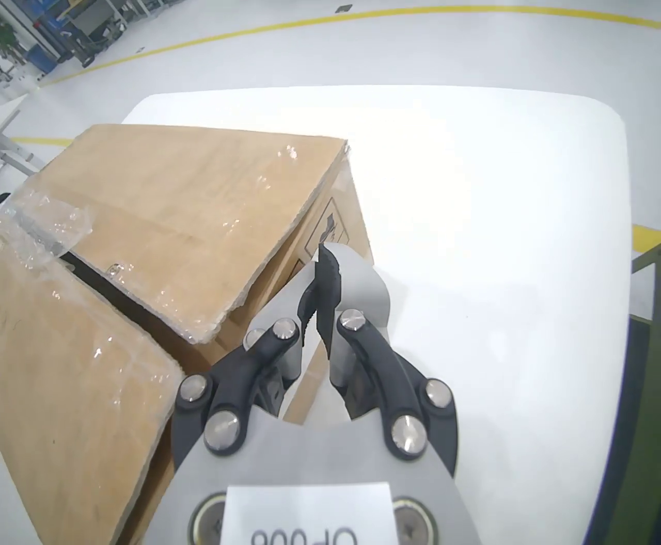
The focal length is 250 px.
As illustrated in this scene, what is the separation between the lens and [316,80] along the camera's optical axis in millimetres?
1479

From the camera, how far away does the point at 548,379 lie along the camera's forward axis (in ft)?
0.613

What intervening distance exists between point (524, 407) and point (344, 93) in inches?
18.36

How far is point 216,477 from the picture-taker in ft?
0.166

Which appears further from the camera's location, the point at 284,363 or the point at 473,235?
the point at 473,235

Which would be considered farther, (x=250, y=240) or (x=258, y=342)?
(x=250, y=240)

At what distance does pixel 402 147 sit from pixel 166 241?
0.308 metres

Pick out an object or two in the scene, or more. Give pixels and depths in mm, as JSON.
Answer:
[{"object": "box", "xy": [171, 205], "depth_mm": 139}]

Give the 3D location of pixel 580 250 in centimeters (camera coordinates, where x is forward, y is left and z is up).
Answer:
(21.3, -24.9, 1.7)

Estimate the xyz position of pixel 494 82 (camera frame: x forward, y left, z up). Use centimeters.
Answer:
(107.8, -84.2, 87.8)

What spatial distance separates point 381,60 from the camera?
1.378m

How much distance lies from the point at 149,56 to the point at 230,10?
1.043 meters

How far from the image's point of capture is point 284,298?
0.329ft

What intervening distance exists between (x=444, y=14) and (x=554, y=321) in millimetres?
2102

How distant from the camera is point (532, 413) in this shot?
0.182 m

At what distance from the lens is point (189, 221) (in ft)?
0.422

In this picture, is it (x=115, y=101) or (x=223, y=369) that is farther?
(x=115, y=101)

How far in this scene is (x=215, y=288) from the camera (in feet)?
0.357
